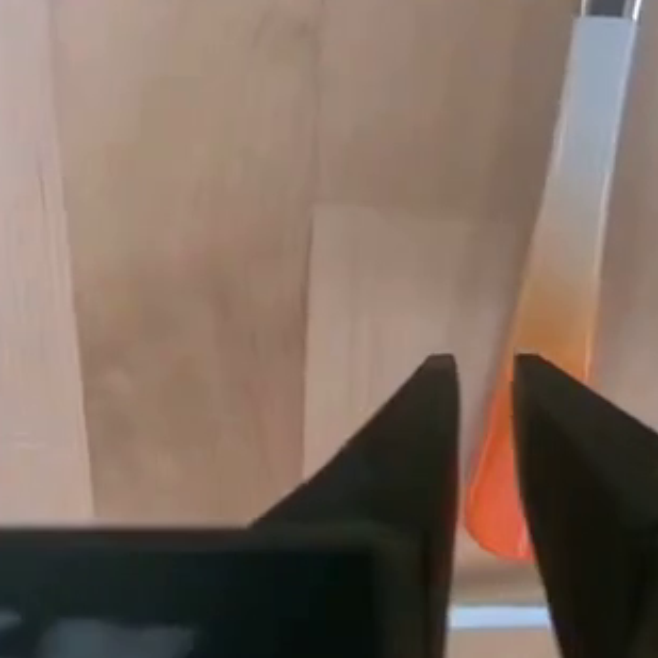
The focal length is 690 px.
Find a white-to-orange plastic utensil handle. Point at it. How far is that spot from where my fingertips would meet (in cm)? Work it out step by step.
Where the fingertips would meet: pixel (474, 401), depth ≈ 10.9 cm
White-to-orange plastic utensil handle: pixel (561, 286), depth ≈ 11.4 cm
Ahead = object depth − fingertip depth = 11.4 − 10.9 = 0.5 cm
Right of the fingertips ≈ 1.5 cm
Down from the fingertips ≈ -1.8 cm
Total distance = √(ahead² + right² + down²) = √(0.5² + 1.5² + (-1.8)²) = 2.4 cm
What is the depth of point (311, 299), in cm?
12.2
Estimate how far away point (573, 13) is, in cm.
10.1
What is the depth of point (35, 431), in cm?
14.2
